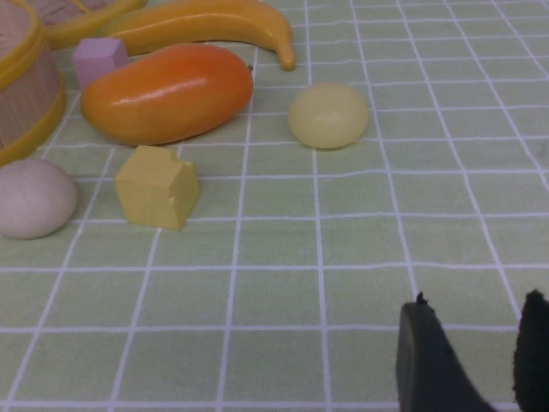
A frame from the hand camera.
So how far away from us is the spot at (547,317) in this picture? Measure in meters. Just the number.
0.103

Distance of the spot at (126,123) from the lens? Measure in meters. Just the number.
0.355

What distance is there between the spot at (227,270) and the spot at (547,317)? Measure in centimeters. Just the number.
20.4

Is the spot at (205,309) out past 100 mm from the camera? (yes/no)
yes

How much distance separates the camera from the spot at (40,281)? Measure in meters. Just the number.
0.291

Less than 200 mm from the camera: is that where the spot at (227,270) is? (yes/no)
no

